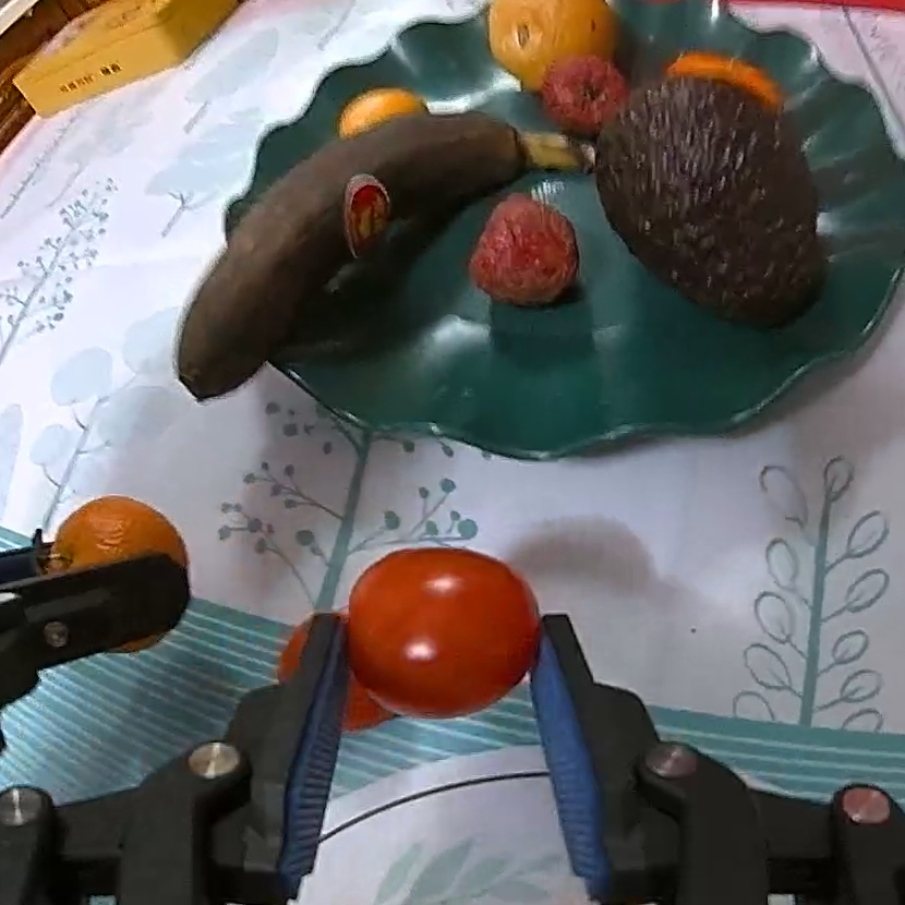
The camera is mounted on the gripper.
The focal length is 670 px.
Does the red tomato measure less than 20 millimetres from side to side?
no

